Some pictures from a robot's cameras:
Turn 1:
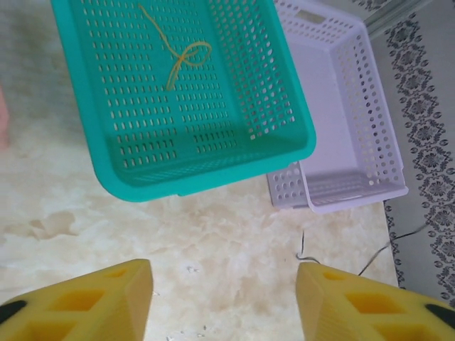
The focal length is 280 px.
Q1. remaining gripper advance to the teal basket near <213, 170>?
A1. 17.5 cm

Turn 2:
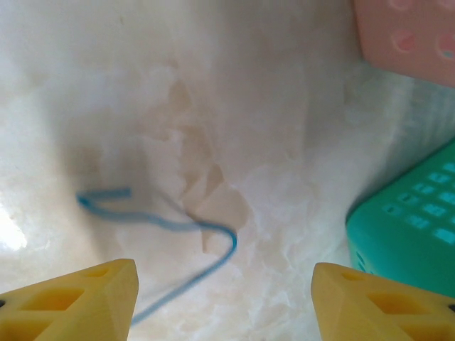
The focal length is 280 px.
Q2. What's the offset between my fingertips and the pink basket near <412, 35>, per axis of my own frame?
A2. 5.9 cm to the right, 7.2 cm up, 2.9 cm forward

